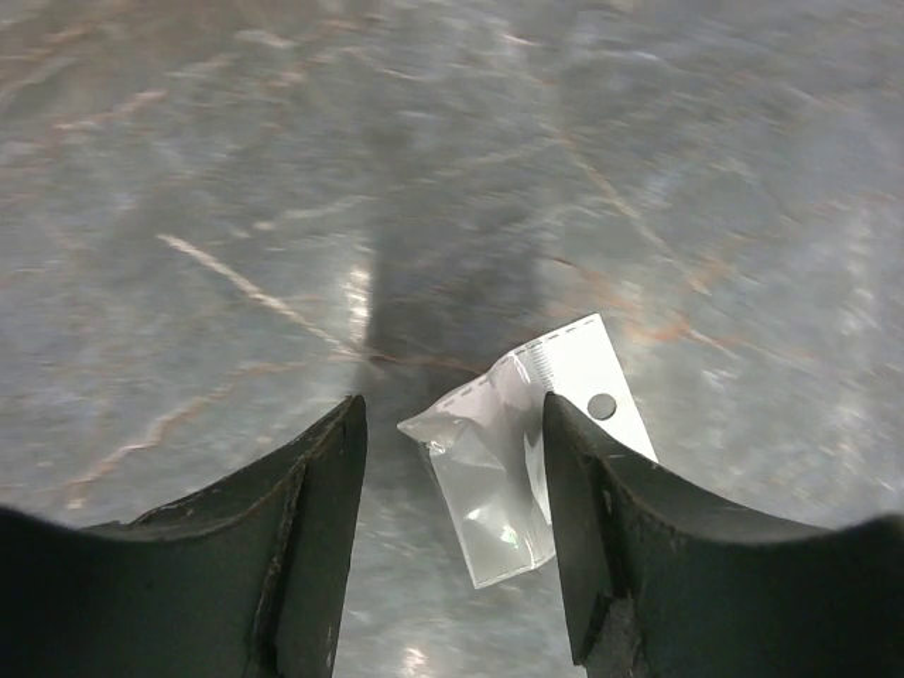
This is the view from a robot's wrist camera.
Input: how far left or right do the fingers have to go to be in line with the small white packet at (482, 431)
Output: Measured left/right from the fingertips, the small white packet at (482, 431) sits 8 mm to the right.
